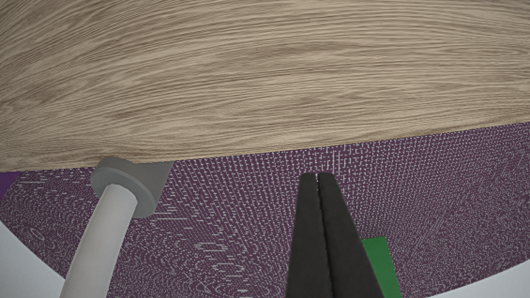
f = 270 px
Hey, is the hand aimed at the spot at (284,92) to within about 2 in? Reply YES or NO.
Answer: YES.
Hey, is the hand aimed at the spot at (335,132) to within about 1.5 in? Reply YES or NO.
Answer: NO.
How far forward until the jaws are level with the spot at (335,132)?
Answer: Roughly 12.3 cm.
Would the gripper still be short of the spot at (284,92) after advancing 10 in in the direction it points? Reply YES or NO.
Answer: NO.
